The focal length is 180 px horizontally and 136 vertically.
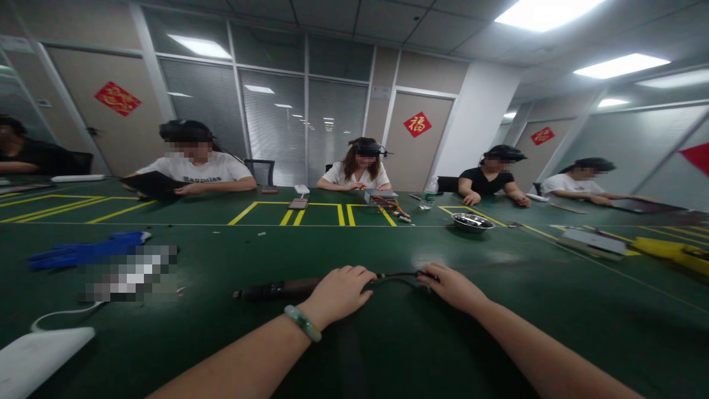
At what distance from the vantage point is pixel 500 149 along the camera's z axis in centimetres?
130.4

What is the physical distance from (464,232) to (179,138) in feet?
4.844

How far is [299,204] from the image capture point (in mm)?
869

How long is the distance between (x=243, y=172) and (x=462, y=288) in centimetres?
126.7

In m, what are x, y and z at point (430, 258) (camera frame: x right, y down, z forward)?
(0.285, 0.294, 0.678)

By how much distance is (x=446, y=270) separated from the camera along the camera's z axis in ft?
1.270

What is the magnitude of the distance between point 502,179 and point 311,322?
1.892 m

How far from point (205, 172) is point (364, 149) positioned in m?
0.958

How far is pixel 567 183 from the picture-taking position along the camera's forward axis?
71.13 inches

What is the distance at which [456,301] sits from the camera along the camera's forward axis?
1.122 ft

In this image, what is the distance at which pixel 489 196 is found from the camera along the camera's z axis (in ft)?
4.914

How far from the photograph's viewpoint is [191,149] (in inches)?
38.94

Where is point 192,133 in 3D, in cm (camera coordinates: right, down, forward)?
(-85.6, -46.3, 98.5)

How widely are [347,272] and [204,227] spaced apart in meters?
0.568

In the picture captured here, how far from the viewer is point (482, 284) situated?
67.4cm

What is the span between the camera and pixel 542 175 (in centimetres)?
394.5

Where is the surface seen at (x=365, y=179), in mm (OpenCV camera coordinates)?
(80, -195, 1327)
